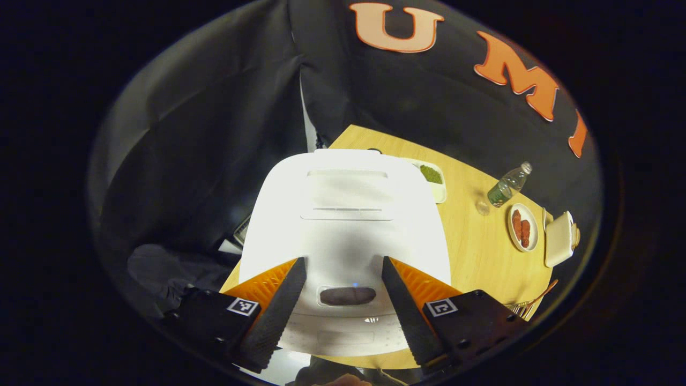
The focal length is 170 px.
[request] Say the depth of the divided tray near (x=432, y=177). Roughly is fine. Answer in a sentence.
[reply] Looking through the camera, the divided tray near (x=432, y=177) is about 0.46 metres away.
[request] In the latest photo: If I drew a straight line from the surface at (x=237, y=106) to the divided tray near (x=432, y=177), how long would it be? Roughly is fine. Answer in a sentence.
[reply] The distance separating the surface at (x=237, y=106) and the divided tray near (x=432, y=177) is roughly 0.72 metres.
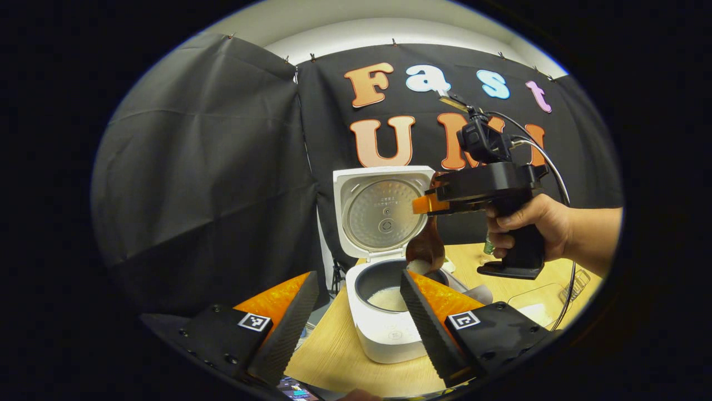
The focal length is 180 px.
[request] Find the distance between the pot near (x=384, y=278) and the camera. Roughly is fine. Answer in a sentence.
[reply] Judging by eye, the pot near (x=384, y=278) is 0.43 metres from the camera.
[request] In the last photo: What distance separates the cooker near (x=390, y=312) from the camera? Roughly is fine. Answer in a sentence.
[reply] The cooker near (x=390, y=312) is at a depth of 0.24 metres.
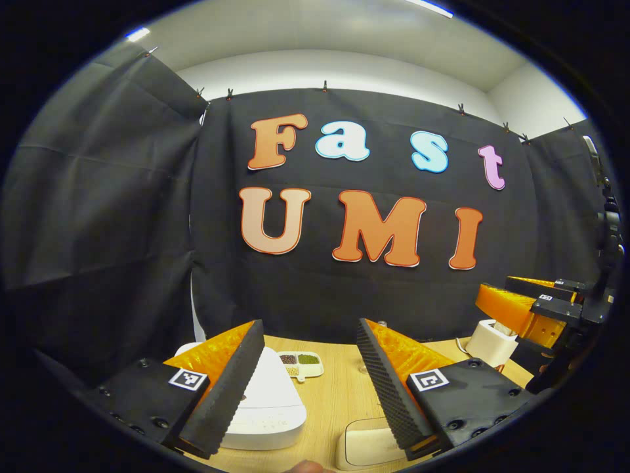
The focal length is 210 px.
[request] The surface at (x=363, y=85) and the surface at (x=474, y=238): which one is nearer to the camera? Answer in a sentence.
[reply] In the comparison between the surface at (x=363, y=85) and the surface at (x=474, y=238), the closer to the camera is the surface at (x=474, y=238).
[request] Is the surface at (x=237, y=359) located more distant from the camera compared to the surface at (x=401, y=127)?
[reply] Nope.
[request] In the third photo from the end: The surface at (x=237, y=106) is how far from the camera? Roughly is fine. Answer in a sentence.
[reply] Seen from the camera, the surface at (x=237, y=106) lies at a depth of 0.45 metres.
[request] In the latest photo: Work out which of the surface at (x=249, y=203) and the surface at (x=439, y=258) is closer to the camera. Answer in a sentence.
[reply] Of the surface at (x=249, y=203) and the surface at (x=439, y=258), the shallower in depth is the surface at (x=439, y=258).
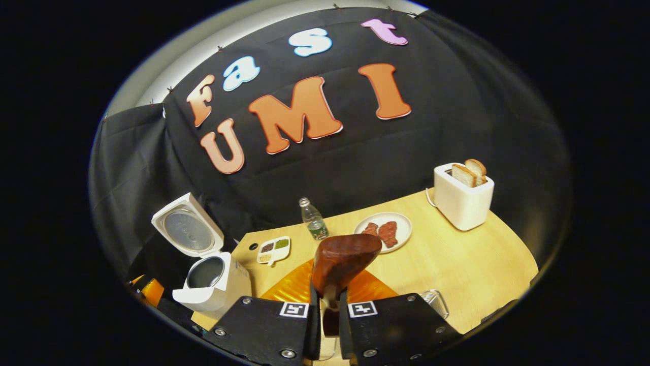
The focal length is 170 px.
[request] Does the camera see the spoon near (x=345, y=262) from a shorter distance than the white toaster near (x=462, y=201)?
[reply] Yep.
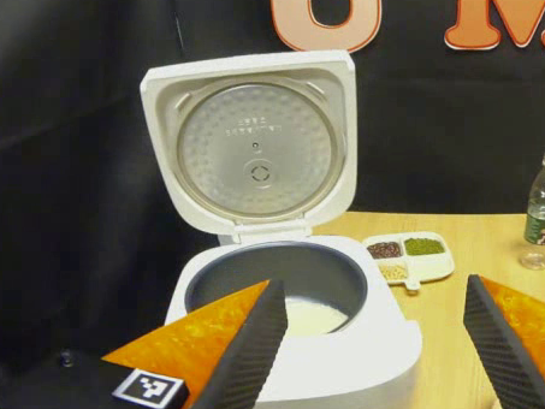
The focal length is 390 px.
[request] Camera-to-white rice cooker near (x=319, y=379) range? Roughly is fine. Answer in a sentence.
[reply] The estimated depth of the white rice cooker near (x=319, y=379) from the camera is 0.27 metres.
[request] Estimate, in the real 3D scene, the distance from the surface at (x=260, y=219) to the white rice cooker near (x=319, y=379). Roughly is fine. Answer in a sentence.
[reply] The direct distance between the surface at (x=260, y=219) and the white rice cooker near (x=319, y=379) works out to 0.28 metres.
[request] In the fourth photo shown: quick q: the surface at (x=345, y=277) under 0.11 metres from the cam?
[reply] Yep.
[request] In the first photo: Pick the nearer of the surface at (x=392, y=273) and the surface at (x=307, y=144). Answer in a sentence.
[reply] Comparing the surface at (x=392, y=273) with the surface at (x=307, y=144), the nearer to the camera is the surface at (x=392, y=273).
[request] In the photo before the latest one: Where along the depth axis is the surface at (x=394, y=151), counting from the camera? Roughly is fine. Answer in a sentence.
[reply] Relative to the camera, the surface at (x=394, y=151) sits at a depth of 0.63 metres.
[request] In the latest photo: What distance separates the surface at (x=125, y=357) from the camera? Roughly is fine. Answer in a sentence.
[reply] Looking through the camera, the surface at (x=125, y=357) is about 0.10 metres away.
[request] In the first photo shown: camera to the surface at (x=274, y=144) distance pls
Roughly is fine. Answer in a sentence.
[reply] The distance from the camera to the surface at (x=274, y=144) is 0.74 metres.
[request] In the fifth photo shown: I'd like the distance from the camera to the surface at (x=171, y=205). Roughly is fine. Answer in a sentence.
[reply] Measured from the camera, the surface at (x=171, y=205) is 1.05 metres away.
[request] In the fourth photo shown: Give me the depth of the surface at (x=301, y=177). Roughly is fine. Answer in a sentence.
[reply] The surface at (x=301, y=177) lies at roughly 0.74 metres from the camera.
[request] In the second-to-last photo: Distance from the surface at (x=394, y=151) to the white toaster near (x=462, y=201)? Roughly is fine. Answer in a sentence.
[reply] The straight-line distance between the white toaster near (x=462, y=201) and the surface at (x=394, y=151) is 0.38 metres.
